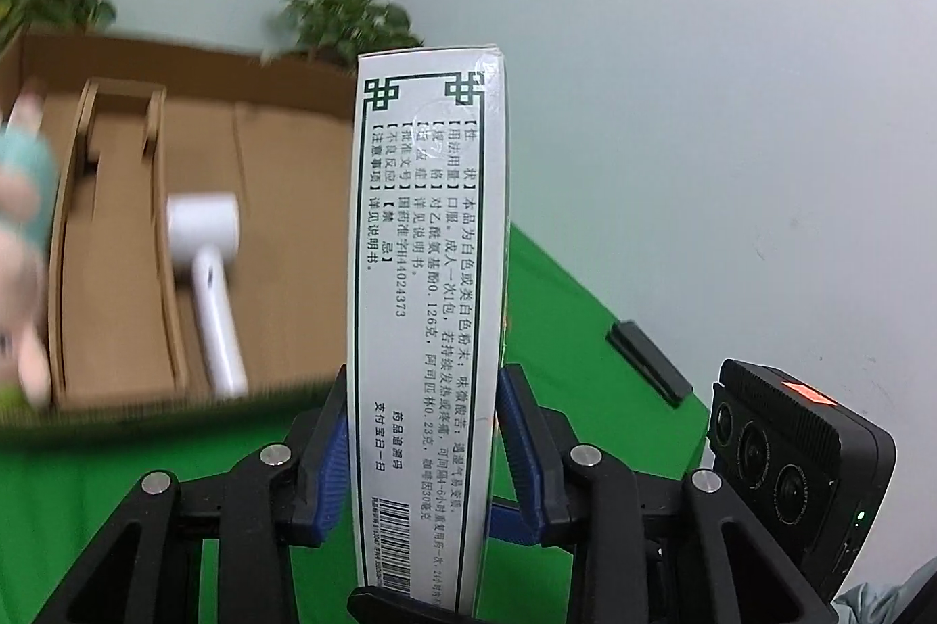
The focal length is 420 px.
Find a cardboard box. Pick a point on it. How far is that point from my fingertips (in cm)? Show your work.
Where the fingertips would meet: pixel (433, 374), depth ≈ 13.1 cm
Cardboard box: pixel (430, 122), depth ≈ 8.8 cm
Forward = object depth − fingertip depth = 8.8 − 13.1 = -4.3 cm
Right of the fingertips ≈ -0.1 cm
Down from the fingertips ≈ -6.7 cm
Straight-line distance = √(forward² + right² + down²) = √((-4.3)² + (-0.1)² + (-6.7)²) = 8.0 cm
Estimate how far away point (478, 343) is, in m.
0.09
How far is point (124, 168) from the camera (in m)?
0.26
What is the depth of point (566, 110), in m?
0.76
